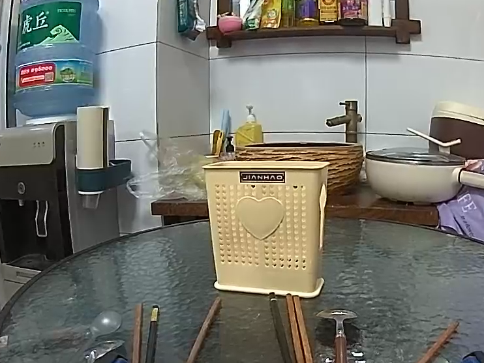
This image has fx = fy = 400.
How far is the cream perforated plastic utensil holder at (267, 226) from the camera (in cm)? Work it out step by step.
Actual size ≈ 16.1 cm
Edges: (264, 293), (266, 161)
Size in pixels = √((266 − 264)² + (293 − 161)²) = 132 px
Depth = focal length × actual size ÷ size in pixels = 400 × 16.1 ÷ 132 = 48.8 cm
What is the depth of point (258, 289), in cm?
49.4
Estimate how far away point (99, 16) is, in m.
1.03
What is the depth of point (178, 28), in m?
1.15
